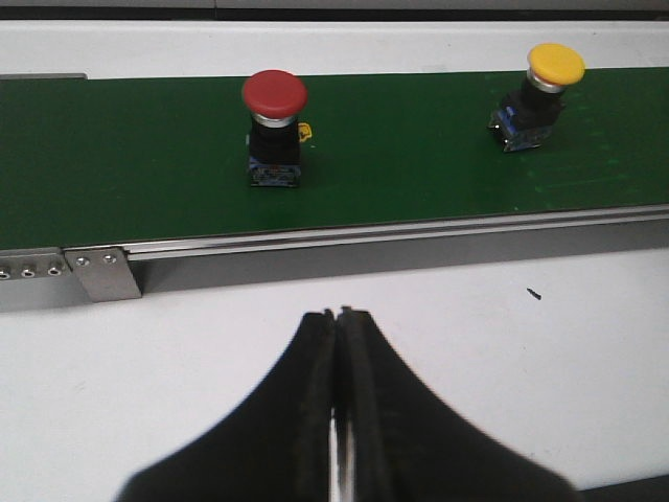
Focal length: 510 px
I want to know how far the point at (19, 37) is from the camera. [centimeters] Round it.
Roughly 50 centimeters from the viewpoint.
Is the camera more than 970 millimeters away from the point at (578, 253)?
no
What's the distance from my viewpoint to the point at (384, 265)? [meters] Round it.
Close to 0.41 meters.
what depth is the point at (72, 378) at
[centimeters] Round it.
I'd estimate 34 centimeters.
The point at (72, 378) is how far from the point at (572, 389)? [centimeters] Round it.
About 34 centimeters apart.
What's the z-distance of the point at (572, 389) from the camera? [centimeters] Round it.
It's 37 centimeters away.
